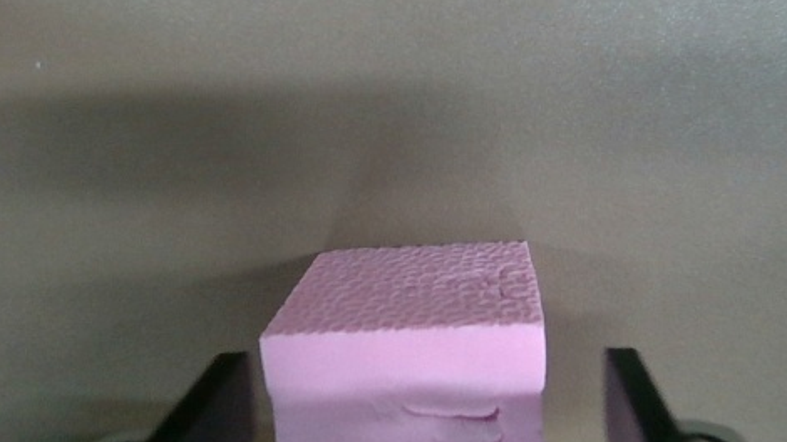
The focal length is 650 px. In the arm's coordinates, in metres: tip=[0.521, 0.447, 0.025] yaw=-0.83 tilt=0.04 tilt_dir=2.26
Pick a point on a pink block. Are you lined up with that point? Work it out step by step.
Pink block: at (409, 397)
Spot straight below the gripper: (428, 365)
Gap right in the image ≈ 0.000 m
Gap up in the image ≈ 0.012 m (measured parallel to the ground, though from here the point appears below the landing spot)
Image right, in the arm's axes = (cos(yaw), sin(yaw)) = (cos(-0.83), sin(-0.83)) = (0.675, -0.738)
Image up, in the arm's axes = (-sin(yaw), cos(yaw)) = (0.738, 0.675)
Move = gap right * image right + gap up * image up = 0.000 * (0.675, -0.738) + 0.012 * (0.738, 0.675) = (0.009, 0.008) m
New position = tip + move = (0.521, 0.447) + (0.009, 0.008) = (0.530, 0.455) m
Distance to move = sqrt(0.009^2 + 0.008^2) = 0.012 m
Lined up (within 0.02 m)? 0.012 < 0.02, so yes
